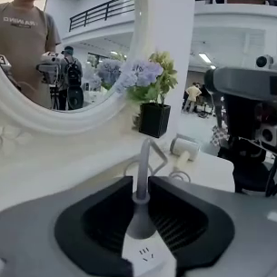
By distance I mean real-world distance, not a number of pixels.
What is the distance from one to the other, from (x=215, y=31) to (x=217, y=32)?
61mm

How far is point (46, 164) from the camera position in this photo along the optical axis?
0.298 metres

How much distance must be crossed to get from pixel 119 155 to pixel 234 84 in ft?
1.082

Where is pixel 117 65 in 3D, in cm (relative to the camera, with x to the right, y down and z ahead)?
(-8.0, -27.1, 45.6)

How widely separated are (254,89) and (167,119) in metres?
0.454

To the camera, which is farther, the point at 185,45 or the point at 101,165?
the point at 185,45

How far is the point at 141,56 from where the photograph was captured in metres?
0.430

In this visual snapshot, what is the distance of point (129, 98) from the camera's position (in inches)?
17.80

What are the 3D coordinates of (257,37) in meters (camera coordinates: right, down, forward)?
(2.745, -2.138, 1.937)

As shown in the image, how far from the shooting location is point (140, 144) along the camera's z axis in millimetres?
465

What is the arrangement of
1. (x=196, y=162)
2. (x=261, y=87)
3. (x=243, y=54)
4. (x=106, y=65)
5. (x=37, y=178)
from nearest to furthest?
(x=261, y=87)
(x=37, y=178)
(x=106, y=65)
(x=196, y=162)
(x=243, y=54)

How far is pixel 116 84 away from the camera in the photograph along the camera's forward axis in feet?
1.199

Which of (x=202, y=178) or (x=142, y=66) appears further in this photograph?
(x=202, y=178)

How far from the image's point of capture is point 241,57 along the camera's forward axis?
3.284 metres

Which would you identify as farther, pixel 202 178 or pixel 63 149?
pixel 202 178

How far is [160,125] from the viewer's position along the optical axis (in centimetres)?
51.4

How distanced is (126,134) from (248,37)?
3.818 m

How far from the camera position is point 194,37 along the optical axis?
10.458 feet

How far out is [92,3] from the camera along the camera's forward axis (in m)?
2.931

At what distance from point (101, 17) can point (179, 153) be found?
175.75 inches

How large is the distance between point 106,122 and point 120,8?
13.167ft

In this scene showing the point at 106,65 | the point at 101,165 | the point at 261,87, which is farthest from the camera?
the point at 106,65

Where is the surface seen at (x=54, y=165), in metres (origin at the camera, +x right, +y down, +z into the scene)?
(-0.198, 0.070, 0.300)
